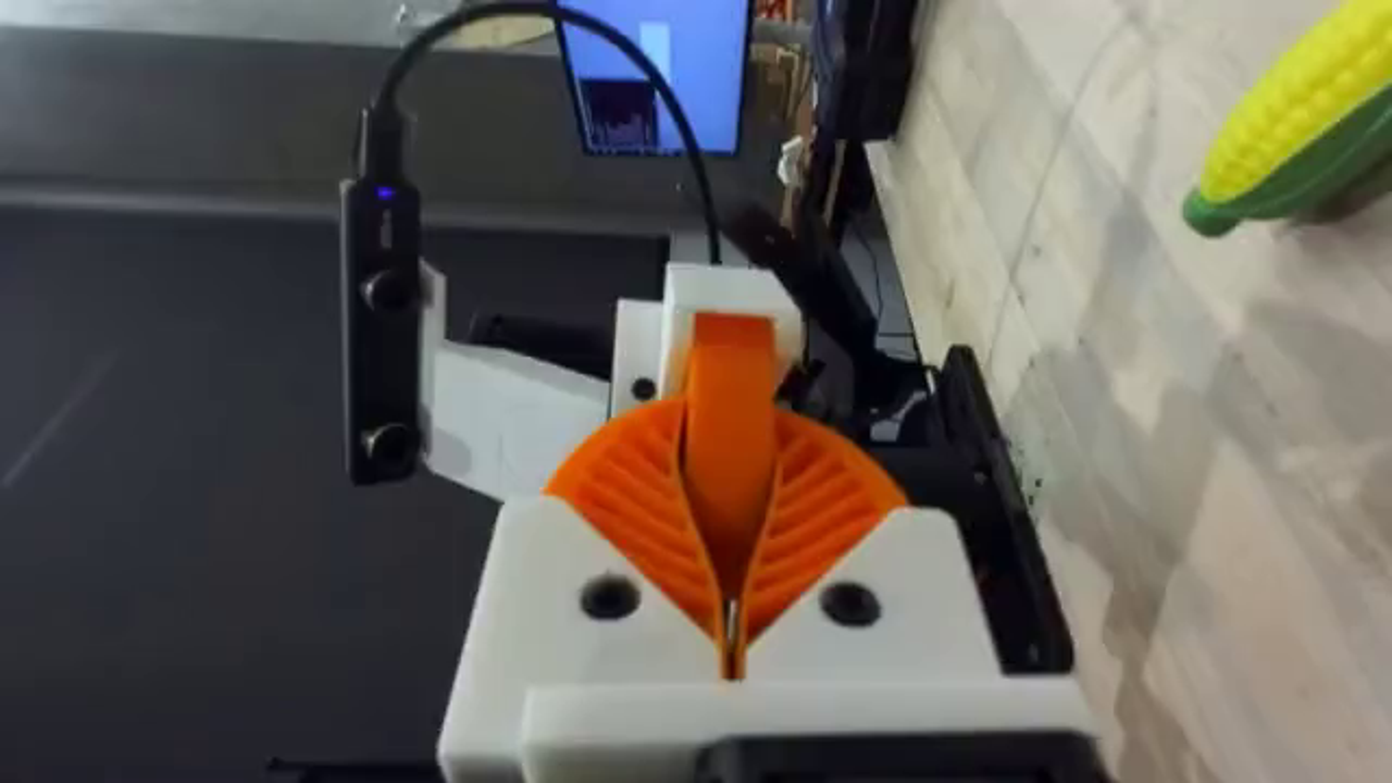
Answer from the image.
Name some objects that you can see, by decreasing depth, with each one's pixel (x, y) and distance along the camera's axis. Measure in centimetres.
- computer monitor: [699, 46]; 168.0 cm
- yellow toy corn: [1321, 118]; 18.2 cm

